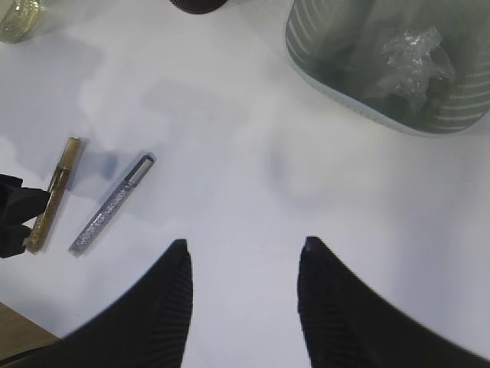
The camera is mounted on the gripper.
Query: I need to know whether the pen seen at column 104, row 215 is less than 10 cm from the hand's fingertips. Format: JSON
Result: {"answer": false}
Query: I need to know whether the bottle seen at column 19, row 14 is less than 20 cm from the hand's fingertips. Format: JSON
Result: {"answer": false}
